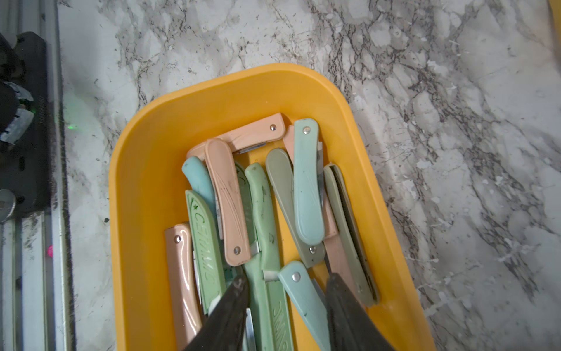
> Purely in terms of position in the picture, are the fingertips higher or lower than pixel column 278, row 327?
Higher
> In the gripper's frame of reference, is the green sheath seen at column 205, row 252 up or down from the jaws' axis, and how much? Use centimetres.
2.5 down
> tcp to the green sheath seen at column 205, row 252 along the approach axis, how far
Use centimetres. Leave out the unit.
4.3
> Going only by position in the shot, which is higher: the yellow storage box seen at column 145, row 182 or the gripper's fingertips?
The yellow storage box seen at column 145, row 182
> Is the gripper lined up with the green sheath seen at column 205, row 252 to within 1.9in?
No
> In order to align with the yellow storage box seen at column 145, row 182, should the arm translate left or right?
left
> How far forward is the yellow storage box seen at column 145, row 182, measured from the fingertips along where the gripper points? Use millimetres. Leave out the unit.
65
